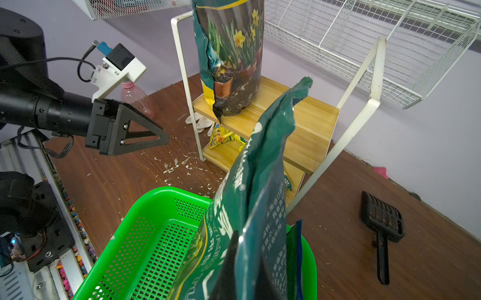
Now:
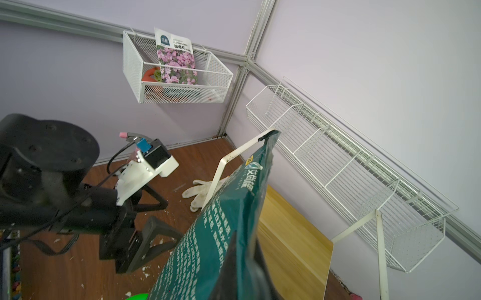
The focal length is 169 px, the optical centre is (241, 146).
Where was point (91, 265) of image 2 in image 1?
[122, 185]
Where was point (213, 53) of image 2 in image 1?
out of view
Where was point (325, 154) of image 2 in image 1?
[323, 23]
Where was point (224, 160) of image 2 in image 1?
[173, 19]
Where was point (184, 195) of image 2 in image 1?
[187, 121]
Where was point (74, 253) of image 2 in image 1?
[105, 180]
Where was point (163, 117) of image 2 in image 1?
[142, 53]
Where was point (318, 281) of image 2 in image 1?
[320, 139]
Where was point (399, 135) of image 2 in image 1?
out of view
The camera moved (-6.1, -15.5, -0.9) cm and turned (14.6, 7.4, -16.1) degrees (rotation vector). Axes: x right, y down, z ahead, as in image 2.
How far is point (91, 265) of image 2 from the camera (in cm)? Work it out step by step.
Match in image 1: (122, 185)
Lens distortion: small, but non-square pixels can throw off triangulation
Depth ~ 39.5 cm
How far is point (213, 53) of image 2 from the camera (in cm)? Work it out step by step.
Match in image 1: out of view, so can't triangulate
Depth ~ 60.5 cm
